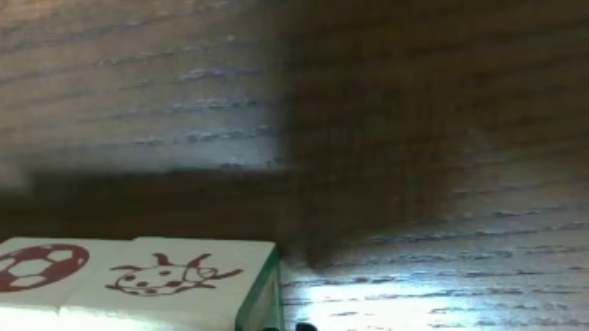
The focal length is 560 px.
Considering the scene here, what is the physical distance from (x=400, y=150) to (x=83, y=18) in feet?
0.213

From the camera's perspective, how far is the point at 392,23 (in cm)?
9.5

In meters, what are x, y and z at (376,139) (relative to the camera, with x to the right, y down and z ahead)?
(0.015, -0.005, 0.101)

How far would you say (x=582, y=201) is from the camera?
97 mm

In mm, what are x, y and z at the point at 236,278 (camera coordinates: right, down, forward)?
(-10, 20, 96)

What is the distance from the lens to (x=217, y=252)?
105 millimetres

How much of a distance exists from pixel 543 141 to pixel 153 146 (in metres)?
0.072

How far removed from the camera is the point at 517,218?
3.92 inches

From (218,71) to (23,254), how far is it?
55 mm

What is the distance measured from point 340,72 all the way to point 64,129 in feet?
0.190

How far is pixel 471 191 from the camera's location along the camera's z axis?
0.328 feet

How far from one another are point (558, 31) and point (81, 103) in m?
0.088

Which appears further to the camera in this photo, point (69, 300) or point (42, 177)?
point (42, 177)

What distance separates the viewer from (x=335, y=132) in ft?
0.335

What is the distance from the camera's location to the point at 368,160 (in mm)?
102

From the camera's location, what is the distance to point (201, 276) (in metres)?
0.096

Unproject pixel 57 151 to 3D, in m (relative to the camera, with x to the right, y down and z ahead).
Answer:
(-0.049, -0.003, 0.115)

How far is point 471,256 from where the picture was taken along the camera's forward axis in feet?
0.339

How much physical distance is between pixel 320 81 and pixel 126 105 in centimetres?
3.9

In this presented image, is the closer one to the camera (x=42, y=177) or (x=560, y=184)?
(x=560, y=184)
